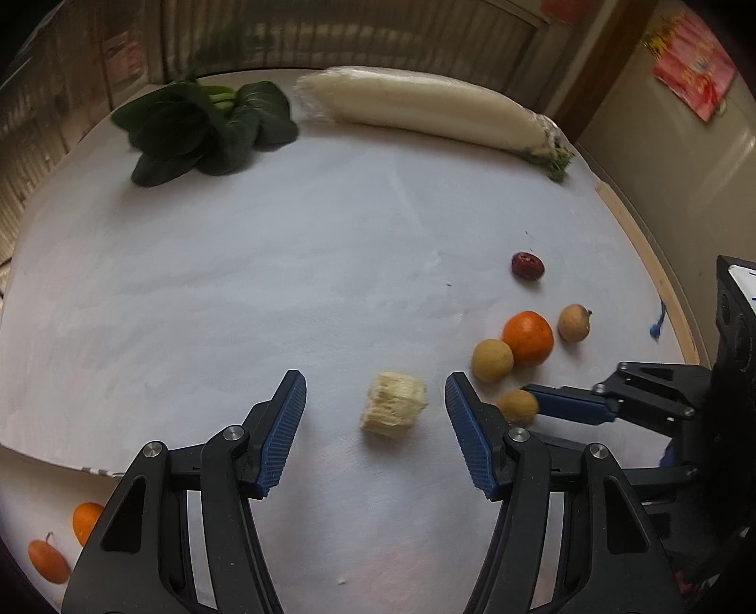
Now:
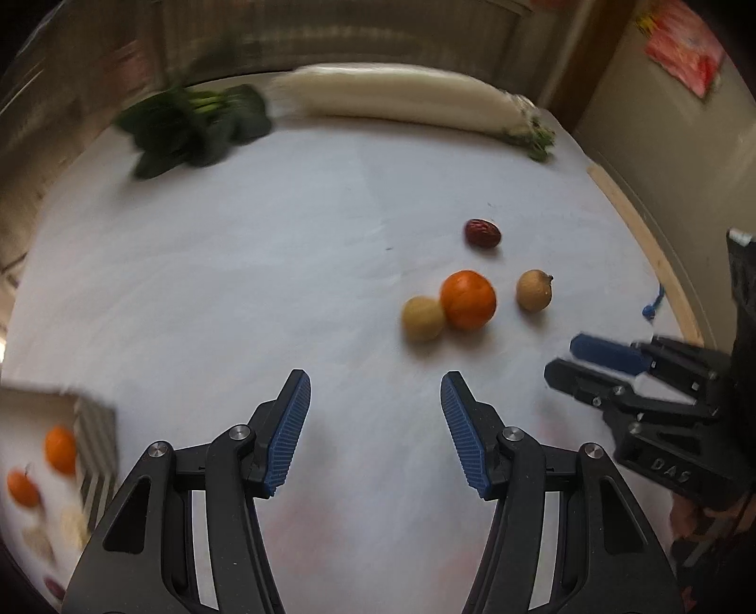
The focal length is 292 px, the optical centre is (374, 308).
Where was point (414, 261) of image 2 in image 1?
[471, 297]
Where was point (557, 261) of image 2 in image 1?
[584, 290]
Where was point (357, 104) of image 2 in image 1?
[389, 114]
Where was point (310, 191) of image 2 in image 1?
[354, 214]
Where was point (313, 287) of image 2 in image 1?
[379, 330]
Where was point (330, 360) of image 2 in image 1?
hidden
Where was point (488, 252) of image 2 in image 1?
[532, 285]
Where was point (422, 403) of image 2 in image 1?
hidden
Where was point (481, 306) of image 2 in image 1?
[544, 348]
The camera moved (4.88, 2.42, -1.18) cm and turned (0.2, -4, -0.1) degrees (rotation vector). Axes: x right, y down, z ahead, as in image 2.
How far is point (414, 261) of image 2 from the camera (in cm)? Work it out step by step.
In image 1: (471, 297)
Lens distortion: small
Without the rotation = (471, 297) rotated by (-0.2, 4, 0.1) degrees = (494, 298)
Disparity in x = 494 - 414 = 80 px
Pixels from centre = 494 - 374 = 120 px
Depth = (focal length * move right - pixels from centre * move ahead) / disparity = (292 * 4.88 - 120 * (-1.18)) / 80 = (1424.96 - (-141.6)) / 80 = 1566.56 / 80 = 19.6 cm
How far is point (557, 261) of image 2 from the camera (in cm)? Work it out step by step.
In image 1: (584, 290)
Lens distortion: too large to triangulate
Estimated depth: about 21.0 cm
